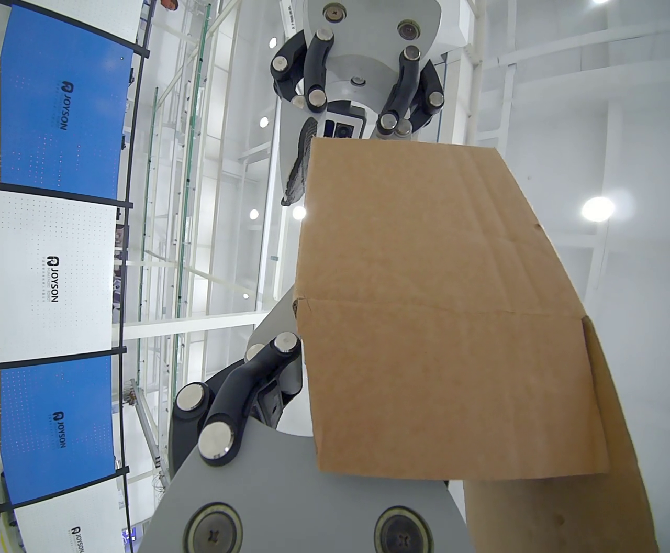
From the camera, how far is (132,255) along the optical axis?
4559 mm

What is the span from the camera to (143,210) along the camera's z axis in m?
4.561

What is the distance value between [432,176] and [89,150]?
2911 mm

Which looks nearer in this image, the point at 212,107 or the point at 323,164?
the point at 323,164

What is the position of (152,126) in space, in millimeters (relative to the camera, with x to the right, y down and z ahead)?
(-2922, -2574, 4350)

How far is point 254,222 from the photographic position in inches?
185.70

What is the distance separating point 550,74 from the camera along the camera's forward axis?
2.517 meters

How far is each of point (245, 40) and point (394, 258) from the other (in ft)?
18.662

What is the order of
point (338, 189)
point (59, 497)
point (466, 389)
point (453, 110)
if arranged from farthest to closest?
point (453, 110), point (59, 497), point (338, 189), point (466, 389)

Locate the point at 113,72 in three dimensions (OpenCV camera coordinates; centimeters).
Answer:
(-174.5, -172.0, 202.0)

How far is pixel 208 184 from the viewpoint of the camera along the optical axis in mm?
4481

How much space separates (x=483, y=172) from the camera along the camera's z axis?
85 millimetres

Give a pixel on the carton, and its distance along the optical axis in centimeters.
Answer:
(439,324), 6.3 centimeters

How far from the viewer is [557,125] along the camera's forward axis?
8.549 ft

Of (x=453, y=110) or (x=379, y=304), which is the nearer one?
(x=379, y=304)

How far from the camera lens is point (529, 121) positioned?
9.269 ft

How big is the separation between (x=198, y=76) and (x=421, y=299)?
549.8 centimetres

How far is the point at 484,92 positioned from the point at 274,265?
4092 millimetres
